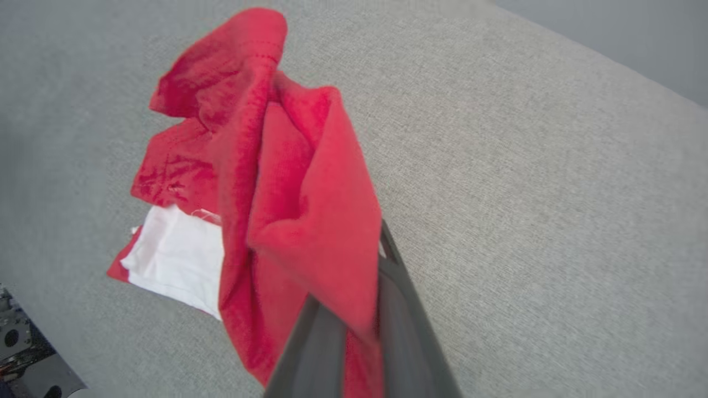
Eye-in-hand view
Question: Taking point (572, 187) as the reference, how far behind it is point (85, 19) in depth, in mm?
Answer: 71 mm.

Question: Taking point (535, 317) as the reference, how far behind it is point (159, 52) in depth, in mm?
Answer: 73 mm.

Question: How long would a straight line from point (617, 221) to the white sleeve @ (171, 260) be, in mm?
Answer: 313 mm.

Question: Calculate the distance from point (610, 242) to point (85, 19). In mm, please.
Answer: 529 mm.

